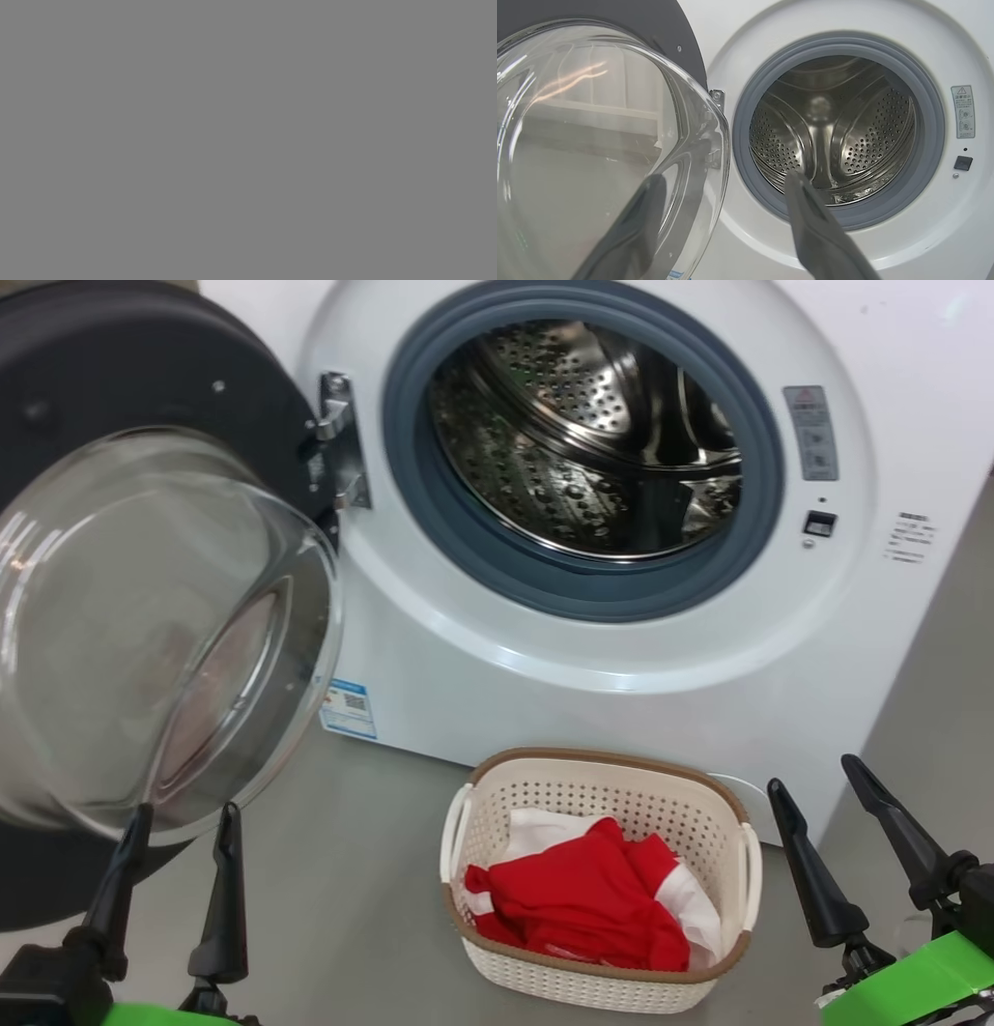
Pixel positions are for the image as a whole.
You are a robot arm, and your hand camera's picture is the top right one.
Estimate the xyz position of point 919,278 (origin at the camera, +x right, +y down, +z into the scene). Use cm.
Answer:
(29.4, 23.6, 53.4)

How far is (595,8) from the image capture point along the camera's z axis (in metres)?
0.24

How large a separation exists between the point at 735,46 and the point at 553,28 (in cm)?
30.4

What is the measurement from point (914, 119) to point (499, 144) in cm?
52.7

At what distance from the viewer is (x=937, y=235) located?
51.5cm

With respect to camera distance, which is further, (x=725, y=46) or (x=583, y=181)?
(x=725, y=46)

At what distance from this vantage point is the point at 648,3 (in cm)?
29.7

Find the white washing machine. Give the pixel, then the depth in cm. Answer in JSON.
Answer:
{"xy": [730, 8], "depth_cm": 45.1}

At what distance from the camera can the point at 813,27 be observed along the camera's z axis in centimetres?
45.4

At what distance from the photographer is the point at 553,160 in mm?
223

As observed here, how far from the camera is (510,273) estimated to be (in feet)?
0.65

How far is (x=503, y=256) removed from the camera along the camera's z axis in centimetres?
19.5

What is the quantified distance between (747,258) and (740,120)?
0.26m

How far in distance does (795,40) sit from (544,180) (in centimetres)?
38.5

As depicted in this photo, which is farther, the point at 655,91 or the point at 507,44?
the point at 655,91

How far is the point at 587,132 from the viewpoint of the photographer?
247mm

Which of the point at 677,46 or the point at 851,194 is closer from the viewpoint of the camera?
the point at 677,46

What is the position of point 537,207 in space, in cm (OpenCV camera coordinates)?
(-15.4, 5.1, 21.4)
